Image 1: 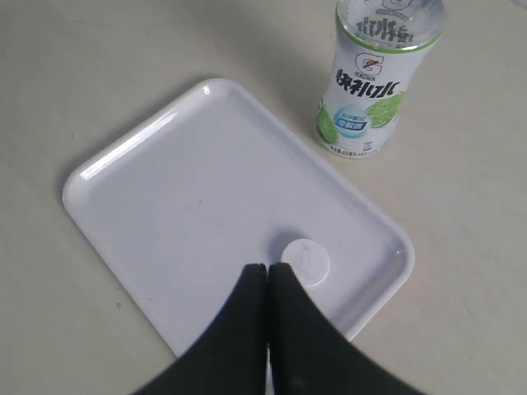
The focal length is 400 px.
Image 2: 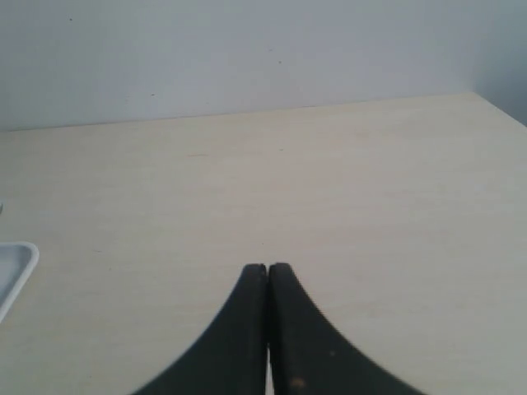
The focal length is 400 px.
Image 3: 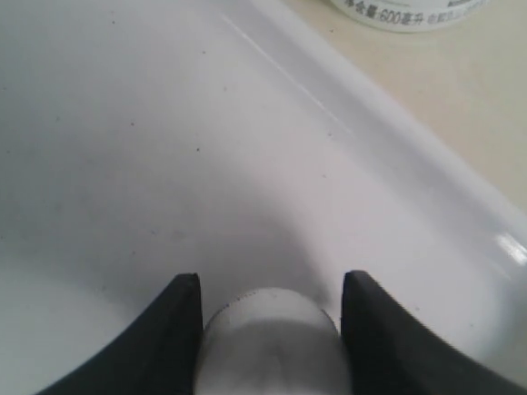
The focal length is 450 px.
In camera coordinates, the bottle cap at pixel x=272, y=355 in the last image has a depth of 9.1 cm.
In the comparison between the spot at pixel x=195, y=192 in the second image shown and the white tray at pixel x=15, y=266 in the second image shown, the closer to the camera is the white tray at pixel x=15, y=266 in the second image shown.
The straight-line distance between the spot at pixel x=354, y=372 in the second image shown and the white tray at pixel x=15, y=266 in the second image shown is 41.7 cm.
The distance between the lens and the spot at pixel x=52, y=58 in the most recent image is 14.8 cm.
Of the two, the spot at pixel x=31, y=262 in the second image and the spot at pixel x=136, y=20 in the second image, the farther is the spot at pixel x=136, y=20 in the second image.
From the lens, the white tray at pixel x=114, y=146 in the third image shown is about 14.4 cm away.
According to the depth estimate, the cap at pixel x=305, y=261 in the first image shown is 33.0 cm from the camera.
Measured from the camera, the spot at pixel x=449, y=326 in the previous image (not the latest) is 30.9 cm away.
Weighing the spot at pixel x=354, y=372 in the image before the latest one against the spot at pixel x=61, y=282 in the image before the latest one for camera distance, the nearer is the spot at pixel x=354, y=372 in the image before the latest one.
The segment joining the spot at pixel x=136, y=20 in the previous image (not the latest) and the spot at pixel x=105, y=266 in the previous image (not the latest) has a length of 36.9 cm.
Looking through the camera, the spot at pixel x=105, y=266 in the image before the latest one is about 39.2 cm away.
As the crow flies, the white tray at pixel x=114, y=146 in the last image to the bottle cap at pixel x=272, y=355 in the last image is 8.7 cm.
